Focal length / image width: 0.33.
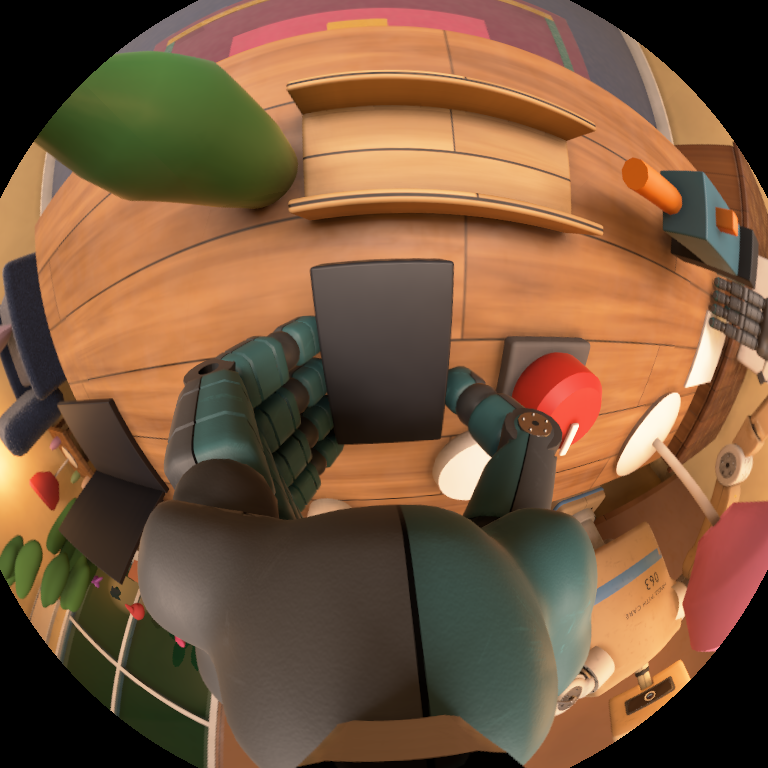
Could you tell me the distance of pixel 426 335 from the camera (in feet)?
0.455

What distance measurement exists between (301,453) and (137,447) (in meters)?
0.428

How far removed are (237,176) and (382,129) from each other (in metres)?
0.121

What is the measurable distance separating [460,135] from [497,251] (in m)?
0.109

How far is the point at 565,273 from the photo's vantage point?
198 millimetres

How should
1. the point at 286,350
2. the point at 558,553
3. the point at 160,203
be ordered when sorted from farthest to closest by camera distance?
the point at 160,203
the point at 286,350
the point at 558,553

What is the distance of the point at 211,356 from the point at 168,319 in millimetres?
71

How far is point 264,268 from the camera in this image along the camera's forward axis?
193mm

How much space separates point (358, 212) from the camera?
6.35 inches

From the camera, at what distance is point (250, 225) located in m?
0.171

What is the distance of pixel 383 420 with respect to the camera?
0.167m

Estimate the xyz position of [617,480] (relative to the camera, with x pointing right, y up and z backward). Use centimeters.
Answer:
(142.9, -59.1, -103.0)

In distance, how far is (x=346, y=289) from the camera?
0.409ft

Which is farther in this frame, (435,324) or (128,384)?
(128,384)

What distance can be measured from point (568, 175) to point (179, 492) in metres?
0.318

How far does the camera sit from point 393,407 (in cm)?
16.2

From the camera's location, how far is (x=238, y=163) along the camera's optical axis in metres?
0.080

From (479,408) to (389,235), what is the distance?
5.98 inches

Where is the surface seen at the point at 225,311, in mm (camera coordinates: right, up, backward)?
(-153, 70, -209)

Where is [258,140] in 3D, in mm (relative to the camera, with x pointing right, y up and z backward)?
(-65, 127, -79)

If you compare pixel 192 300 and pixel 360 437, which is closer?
pixel 360 437

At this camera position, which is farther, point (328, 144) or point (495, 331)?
point (495, 331)

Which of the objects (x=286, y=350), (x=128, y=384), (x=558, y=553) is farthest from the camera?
(x=128, y=384)
